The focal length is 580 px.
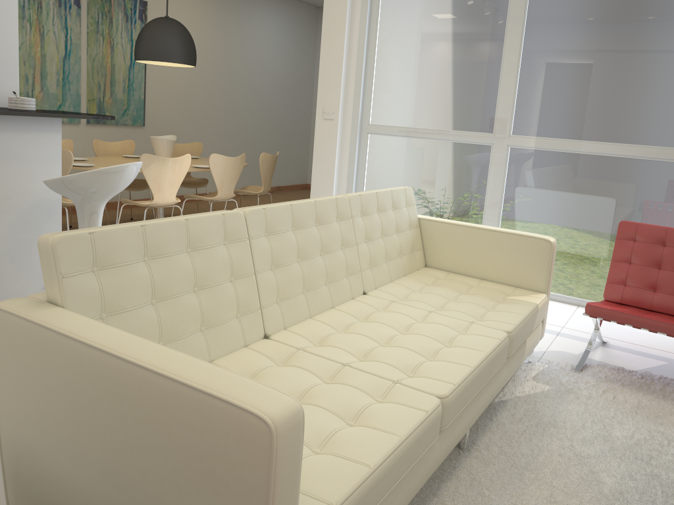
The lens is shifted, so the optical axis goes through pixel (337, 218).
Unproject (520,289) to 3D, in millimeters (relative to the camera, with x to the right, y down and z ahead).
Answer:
(1018, 398, 3236)

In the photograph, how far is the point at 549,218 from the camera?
15.1 ft

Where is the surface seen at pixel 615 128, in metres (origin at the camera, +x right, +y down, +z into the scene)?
(2.06, -0.66, 4.31)

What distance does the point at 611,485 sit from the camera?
2.19 metres

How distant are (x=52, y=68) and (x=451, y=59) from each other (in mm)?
4188

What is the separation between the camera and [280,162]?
32.4 feet

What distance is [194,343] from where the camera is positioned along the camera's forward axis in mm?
1921

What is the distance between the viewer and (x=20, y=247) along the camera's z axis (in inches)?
116

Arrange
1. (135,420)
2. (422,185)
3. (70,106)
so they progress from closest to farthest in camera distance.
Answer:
(135,420), (422,185), (70,106)

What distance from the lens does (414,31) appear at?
16.5 ft

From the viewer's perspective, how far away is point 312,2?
32.2 feet

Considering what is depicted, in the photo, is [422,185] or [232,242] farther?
[422,185]

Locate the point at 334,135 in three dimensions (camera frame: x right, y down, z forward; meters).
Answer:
(-0.02, -0.77, 5.38)

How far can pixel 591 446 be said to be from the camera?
2470mm

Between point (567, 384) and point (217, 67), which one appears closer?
point (567, 384)

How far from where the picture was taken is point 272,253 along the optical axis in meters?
2.32

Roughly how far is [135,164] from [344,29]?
3006 millimetres

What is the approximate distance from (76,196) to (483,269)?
2.20 m

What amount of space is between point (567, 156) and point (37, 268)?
3.73m

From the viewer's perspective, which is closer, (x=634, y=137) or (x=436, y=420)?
(x=436, y=420)

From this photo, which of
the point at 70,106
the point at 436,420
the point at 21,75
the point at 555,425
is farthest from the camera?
the point at 70,106

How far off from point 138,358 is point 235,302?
845 millimetres

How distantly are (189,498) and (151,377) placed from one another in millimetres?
261
